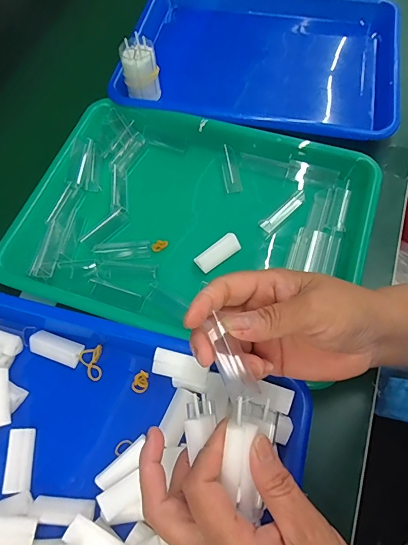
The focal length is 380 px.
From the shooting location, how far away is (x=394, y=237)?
15.16 inches

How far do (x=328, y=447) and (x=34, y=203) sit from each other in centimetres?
36.2

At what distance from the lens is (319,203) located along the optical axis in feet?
1.330

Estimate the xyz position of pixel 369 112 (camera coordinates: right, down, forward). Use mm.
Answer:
(197, -190, 456)

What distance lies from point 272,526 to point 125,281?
0.772 ft

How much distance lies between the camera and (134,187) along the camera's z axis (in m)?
0.418

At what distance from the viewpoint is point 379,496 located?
0.922 feet

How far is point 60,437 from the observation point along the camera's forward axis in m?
0.314

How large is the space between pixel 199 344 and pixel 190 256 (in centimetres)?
16.5

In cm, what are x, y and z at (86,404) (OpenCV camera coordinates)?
(-10.1, 11.4, 32.6)

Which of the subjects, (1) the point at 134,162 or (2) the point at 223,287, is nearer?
(2) the point at 223,287

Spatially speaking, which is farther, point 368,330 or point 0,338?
point 0,338

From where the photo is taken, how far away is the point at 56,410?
1.058ft

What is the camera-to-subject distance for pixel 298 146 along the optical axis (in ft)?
1.343

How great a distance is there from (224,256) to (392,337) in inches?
6.82

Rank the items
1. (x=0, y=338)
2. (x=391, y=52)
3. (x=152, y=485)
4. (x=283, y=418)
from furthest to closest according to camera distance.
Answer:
1. (x=391, y=52)
2. (x=0, y=338)
3. (x=283, y=418)
4. (x=152, y=485)

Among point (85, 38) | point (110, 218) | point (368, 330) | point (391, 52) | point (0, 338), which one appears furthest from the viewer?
point (85, 38)

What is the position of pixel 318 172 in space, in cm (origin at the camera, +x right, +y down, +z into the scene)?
(12.2, -10.7, 40.8)

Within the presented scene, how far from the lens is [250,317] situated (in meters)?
0.233

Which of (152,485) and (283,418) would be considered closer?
(152,485)

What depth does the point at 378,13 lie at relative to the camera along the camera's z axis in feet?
1.665

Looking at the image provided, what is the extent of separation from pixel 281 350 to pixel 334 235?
171 mm

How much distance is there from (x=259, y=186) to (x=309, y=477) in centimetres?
28.1
